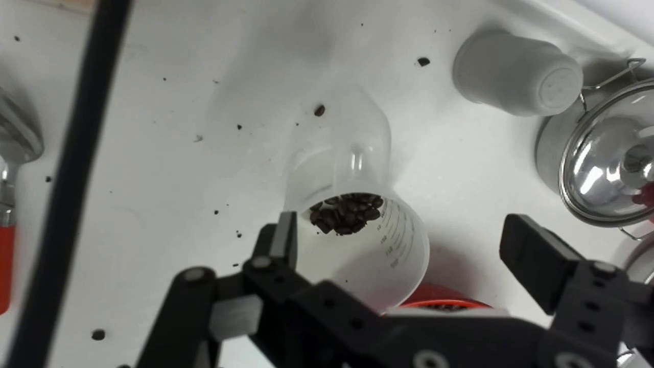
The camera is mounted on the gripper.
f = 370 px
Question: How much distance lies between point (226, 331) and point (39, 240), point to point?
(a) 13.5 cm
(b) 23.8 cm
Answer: b

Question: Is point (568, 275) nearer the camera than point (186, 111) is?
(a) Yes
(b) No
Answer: a

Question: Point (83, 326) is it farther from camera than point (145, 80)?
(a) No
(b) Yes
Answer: b

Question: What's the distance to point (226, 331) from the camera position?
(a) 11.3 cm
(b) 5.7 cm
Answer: a

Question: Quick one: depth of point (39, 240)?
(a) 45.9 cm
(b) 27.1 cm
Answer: b

